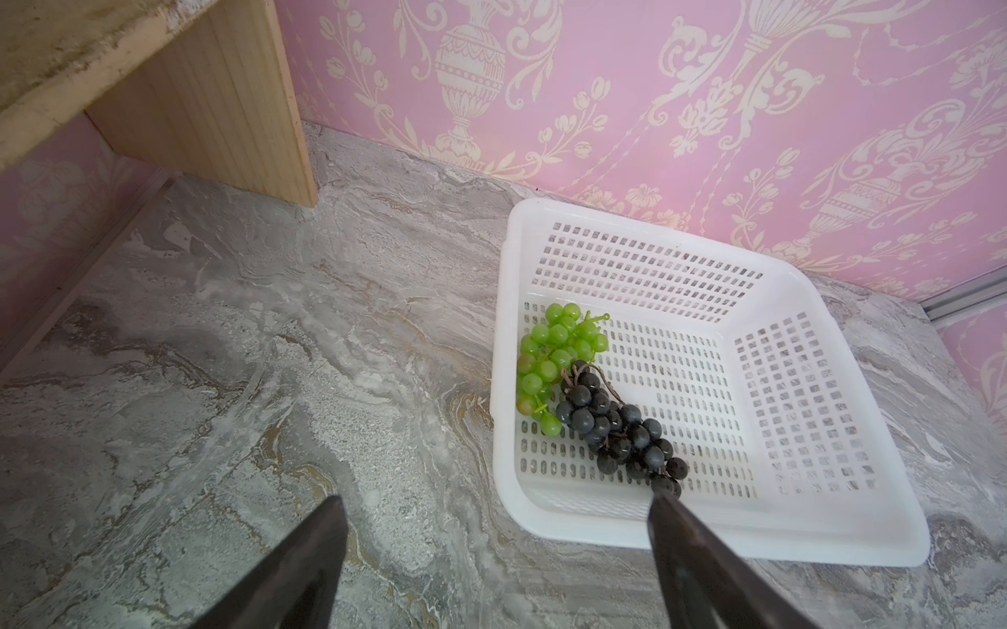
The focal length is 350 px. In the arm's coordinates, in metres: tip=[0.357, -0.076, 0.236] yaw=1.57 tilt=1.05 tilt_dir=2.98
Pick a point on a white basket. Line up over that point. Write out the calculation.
White basket: at (729, 357)
Going straight down, the gripper lands at: (422, 532)
Error right in the image ≈ 0.353 m
Error up in the image ≈ 0.176 m
Image right, in the arm's axes = (cos(yaw), sin(yaw)) = (cos(1.57), sin(1.57)) = (0.001, 1.000)
Image up, in the arm's axes = (-sin(yaw), cos(yaw)) = (-1.000, 0.001)
Move = error right · image right + error up · image up = 0.353 · (0.001, 1.000) + 0.176 · (-1.000, 0.001) = (-0.176, 0.353) m
Target = tip + move = (0.357, -0.076) + (-0.176, 0.353) = (0.181, 0.277) m
Length of the move = √((-0.176)² + 0.353²) = 0.394 m
Lined up already (within 0.02 m)? 0.394 ≥ 0.02, so no
